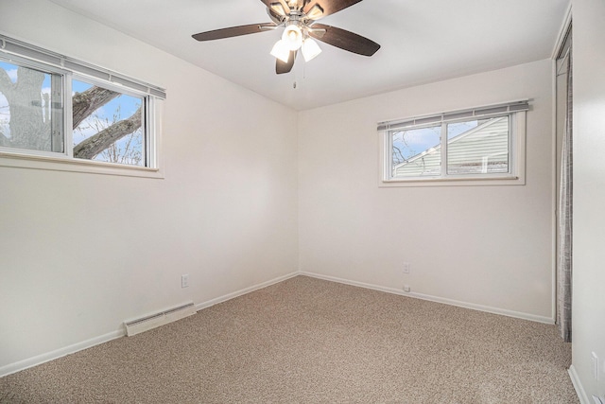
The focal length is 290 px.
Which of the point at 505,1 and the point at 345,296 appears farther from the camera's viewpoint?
the point at 345,296

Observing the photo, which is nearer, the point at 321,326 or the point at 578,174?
the point at 578,174

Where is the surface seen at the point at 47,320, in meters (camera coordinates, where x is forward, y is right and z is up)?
(1.93, -1.70, -0.79)

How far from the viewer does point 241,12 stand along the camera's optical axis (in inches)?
79.1

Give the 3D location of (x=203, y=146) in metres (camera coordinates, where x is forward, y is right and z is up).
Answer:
(2.92, -1.00, 0.57)

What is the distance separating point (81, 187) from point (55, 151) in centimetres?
29

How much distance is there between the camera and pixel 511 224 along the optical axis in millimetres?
2750

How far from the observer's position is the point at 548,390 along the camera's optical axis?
1.67 m

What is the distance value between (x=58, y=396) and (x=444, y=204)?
11.2 feet

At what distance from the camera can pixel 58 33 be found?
6.44 feet

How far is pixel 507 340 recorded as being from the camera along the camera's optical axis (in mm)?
2277

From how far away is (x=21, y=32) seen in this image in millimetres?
1809

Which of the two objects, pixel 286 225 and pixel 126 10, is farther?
pixel 286 225

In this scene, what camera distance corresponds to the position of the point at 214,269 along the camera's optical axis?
120 inches

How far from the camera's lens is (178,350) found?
209cm

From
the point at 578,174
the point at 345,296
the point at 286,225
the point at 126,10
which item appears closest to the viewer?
the point at 578,174

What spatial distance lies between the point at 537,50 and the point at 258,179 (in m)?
2.95

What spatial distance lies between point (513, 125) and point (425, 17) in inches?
58.4

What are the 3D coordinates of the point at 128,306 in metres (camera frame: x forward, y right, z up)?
(2.34, -1.42, -0.84)

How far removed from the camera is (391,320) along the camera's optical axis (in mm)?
2648

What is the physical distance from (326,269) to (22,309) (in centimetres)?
303

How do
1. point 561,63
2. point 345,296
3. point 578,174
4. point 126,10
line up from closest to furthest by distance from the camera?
point 578,174
point 126,10
point 561,63
point 345,296

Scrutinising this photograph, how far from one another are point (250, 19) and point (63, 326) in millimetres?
2541
